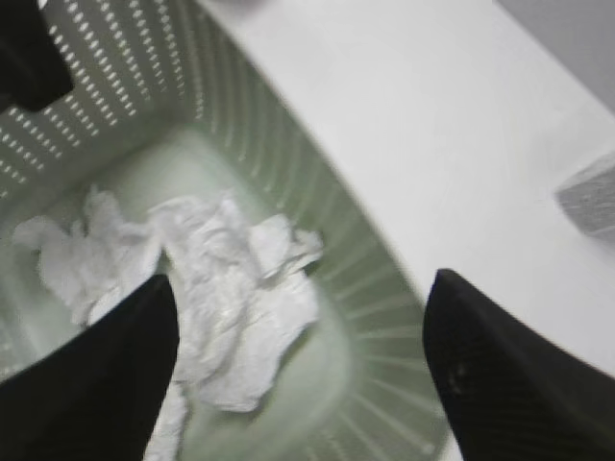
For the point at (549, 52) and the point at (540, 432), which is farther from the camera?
Measured from the camera, the farther of the point at (549, 52) and the point at (540, 432) is the point at (549, 52).
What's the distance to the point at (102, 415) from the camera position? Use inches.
In camera coordinates, the point at (102, 415) has a depth of 3.1 inches.
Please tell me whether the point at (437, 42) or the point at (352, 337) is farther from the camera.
For the point at (437, 42) versus the point at (352, 337), the deeper object is the point at (437, 42).
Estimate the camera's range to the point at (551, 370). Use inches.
The point at (551, 370) sits 3.0 inches from the camera.
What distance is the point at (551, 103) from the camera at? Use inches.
The range from the camera to the point at (551, 103) is 15.2 inches.
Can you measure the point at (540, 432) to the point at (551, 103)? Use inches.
Between the point at (540, 432) and the point at (551, 103), the distance is 14.8 inches.
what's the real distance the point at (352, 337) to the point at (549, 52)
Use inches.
A straight line from the point at (352, 337) to the point at (549, 52) would be 11.1 inches long.
